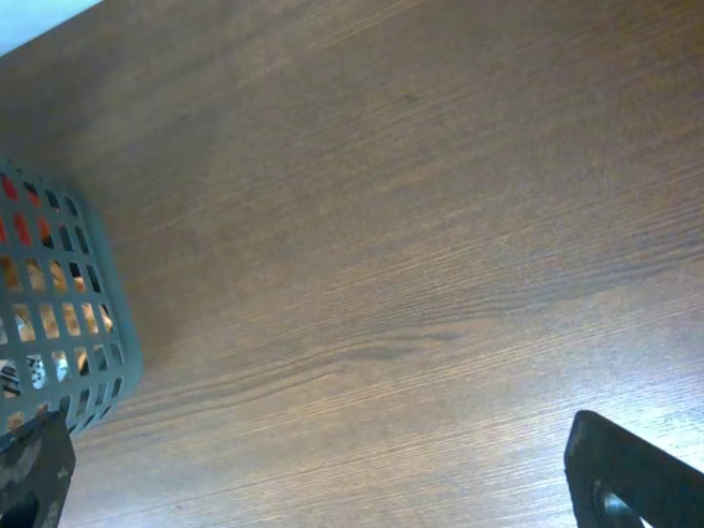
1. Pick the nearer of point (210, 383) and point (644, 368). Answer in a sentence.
Point (644, 368) is the nearer one.
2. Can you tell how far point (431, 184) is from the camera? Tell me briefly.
400 millimetres, roughly.
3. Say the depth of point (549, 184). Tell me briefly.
385 millimetres.
